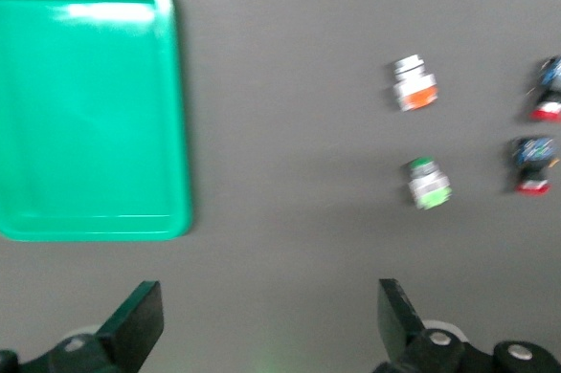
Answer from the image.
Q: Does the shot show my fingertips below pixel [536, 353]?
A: no
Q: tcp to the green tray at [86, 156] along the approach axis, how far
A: approximately 33.8 centimeters
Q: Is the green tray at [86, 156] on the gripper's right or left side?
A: left
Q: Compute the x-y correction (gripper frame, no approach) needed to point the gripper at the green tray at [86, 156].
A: left 27.2 centimeters; up 4.4 centimeters
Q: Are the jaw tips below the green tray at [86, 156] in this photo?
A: yes
